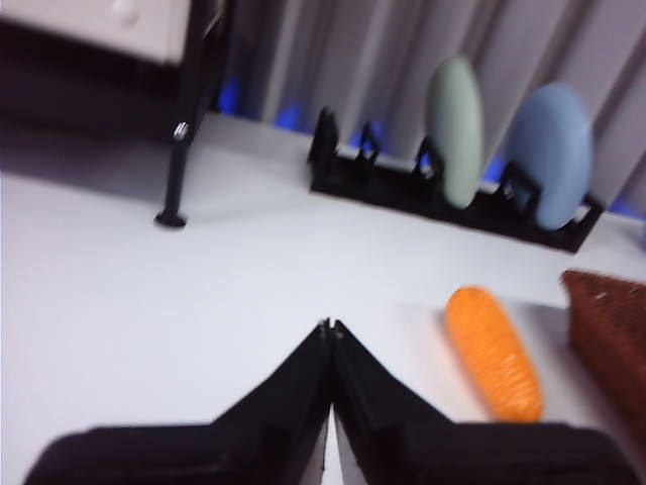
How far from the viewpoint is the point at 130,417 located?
10.34 inches

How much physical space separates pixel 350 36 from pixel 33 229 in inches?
21.15

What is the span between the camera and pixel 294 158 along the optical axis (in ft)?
2.204

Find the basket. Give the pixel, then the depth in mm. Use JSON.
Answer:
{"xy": [610, 333], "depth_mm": 384}

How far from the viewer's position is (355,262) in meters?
0.476

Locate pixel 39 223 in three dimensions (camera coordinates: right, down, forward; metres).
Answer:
(-0.240, -0.016, 0.381)

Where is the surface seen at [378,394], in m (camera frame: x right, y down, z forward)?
(0.009, 0.029, 0.088)

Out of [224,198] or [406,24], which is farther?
[406,24]

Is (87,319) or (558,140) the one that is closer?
(87,319)

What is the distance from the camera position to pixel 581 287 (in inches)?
17.35

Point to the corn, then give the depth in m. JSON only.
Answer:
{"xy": [495, 351], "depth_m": 0.347}

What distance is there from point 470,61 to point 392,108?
0.500 ft

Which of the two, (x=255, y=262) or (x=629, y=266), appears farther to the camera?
(x=629, y=266)

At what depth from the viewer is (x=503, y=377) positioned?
0.333 metres

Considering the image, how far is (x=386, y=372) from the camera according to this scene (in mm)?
98

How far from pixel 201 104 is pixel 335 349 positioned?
36.5cm

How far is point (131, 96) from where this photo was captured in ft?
1.172

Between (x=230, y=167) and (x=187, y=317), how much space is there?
286 mm

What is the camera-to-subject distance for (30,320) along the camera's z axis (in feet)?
0.977
